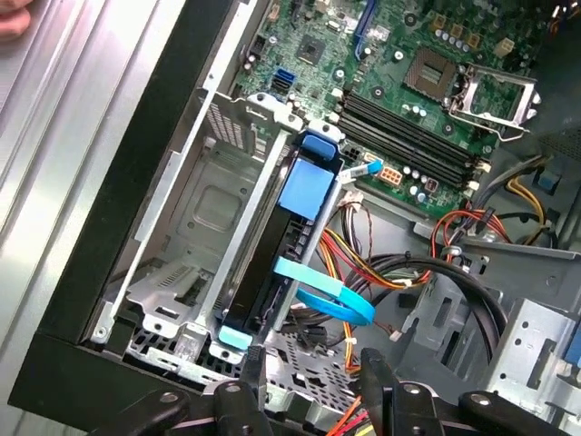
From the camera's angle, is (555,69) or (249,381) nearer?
(249,381)

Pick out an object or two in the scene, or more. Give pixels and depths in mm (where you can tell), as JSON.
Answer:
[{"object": "disk", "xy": [263, 273], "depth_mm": 187}, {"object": "flat blue ribbon cable", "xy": [328, 291]}]

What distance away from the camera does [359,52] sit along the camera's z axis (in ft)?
1.076

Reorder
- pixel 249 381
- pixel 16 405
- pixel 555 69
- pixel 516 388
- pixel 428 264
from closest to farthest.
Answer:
pixel 249 381 < pixel 16 405 < pixel 516 388 < pixel 428 264 < pixel 555 69

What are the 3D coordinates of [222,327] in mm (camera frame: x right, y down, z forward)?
(-33, 52, 178)

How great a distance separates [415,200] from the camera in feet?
1.094

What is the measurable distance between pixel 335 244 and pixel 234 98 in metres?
0.156

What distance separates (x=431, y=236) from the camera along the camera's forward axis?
1.084ft

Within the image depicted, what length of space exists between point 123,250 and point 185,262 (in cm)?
16.3

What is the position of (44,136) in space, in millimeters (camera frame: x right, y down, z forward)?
(-221, -78, 320)

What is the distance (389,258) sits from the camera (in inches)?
11.77

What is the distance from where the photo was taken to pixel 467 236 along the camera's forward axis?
0.324m

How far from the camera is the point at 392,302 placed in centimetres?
35.4

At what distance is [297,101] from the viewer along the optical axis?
321 mm

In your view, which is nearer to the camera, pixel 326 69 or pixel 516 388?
pixel 516 388

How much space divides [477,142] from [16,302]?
17.93 inches

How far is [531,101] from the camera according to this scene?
32.0 cm

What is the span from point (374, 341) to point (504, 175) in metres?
0.202
